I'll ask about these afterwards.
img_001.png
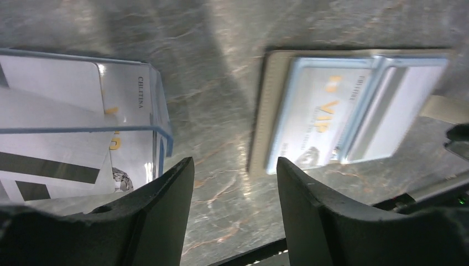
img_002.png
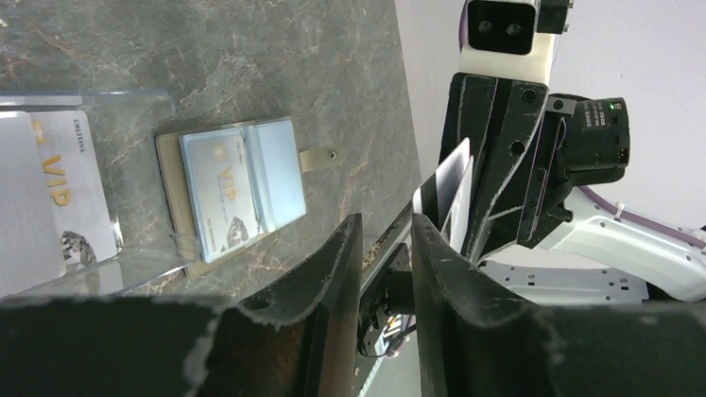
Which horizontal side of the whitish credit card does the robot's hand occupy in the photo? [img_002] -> Right
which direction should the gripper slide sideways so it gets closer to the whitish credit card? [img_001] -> Right
